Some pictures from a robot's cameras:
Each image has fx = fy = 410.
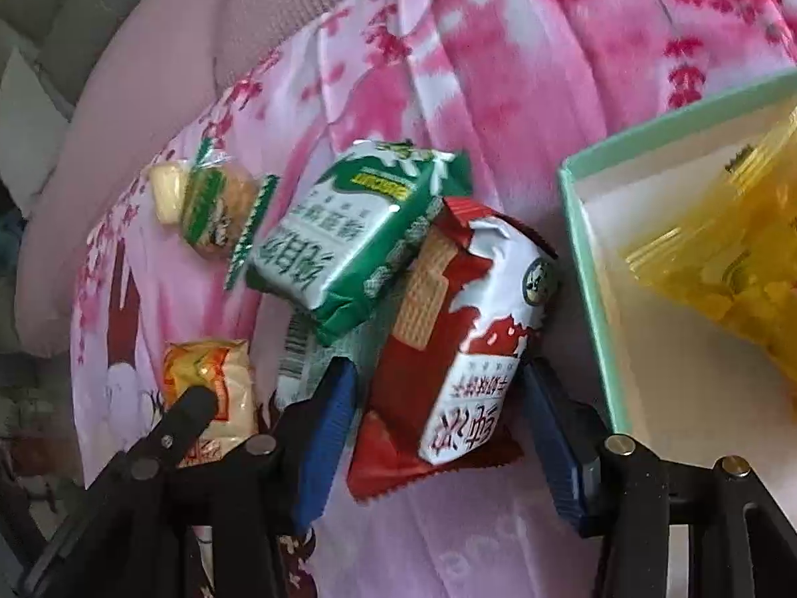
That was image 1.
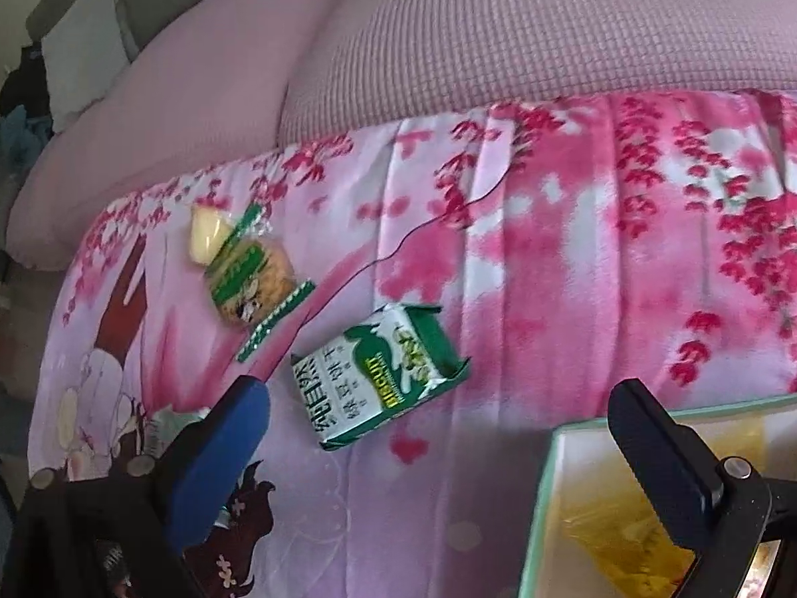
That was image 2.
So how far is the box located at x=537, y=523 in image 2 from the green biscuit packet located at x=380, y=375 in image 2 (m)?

0.083m

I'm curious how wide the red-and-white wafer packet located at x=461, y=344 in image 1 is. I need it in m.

0.036m

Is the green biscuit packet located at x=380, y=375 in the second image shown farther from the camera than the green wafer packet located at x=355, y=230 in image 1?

Yes

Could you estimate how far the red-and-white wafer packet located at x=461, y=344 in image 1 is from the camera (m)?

0.097m

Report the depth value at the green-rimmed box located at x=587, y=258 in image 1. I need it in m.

0.102m

